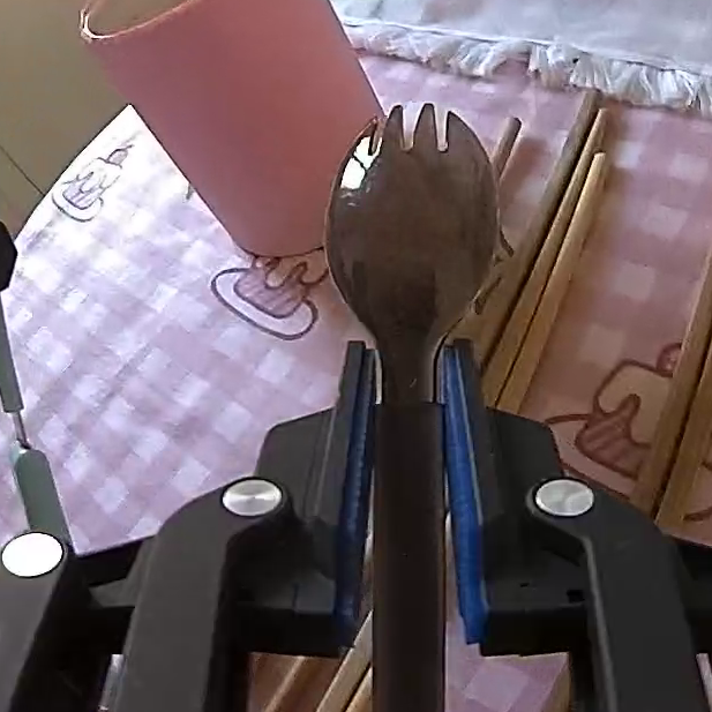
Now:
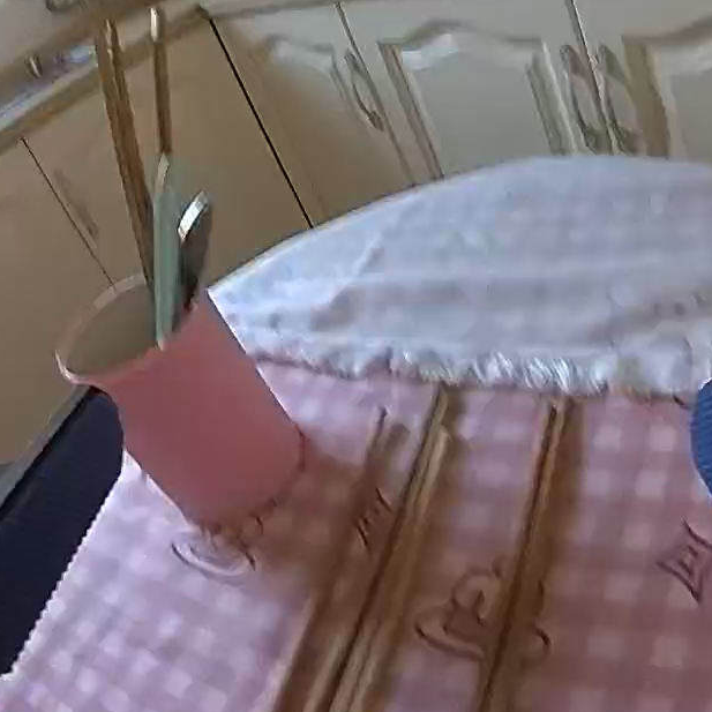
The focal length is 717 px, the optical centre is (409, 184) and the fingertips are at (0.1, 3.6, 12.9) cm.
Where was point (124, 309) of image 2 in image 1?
out of view
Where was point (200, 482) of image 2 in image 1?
[252, 195]
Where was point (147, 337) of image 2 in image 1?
out of view
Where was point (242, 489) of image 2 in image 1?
[310, 211]
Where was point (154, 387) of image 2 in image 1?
[200, 44]
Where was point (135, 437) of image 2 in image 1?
[167, 122]
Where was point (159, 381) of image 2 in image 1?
[210, 36]
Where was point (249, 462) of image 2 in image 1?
[323, 172]
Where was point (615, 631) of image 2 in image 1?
out of view
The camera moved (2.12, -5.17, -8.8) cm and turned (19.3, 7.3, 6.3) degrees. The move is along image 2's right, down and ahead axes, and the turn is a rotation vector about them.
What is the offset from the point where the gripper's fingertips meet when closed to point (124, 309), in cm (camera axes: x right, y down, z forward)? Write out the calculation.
In image 1: out of view, so can't triangulate
Depth ≈ 34.2 cm
Right of the camera ≈ -14.6 cm
Down from the camera ≈ 6.4 cm
Offset = (right, down, depth) - fingertips = (-14.6, 6.4, 34.2) - (0.1, 3.6, 12.9) = (-14.7, 2.8, 21.3) cm
Between the fingers? no
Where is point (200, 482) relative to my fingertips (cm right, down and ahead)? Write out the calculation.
In image 1: (252, 195)
Lens distortion: too large to triangulate
Depth ≈ 31.3 cm
Right of the camera ≈ -10.1 cm
Down from the camera ≈ 14.4 cm
Offset = (right, down, depth) - fingertips = (-10.1, 14.4, 31.3) - (0.1, 3.6, 12.9) = (-10.2, 10.8, 18.4) cm
Between the fingers? no
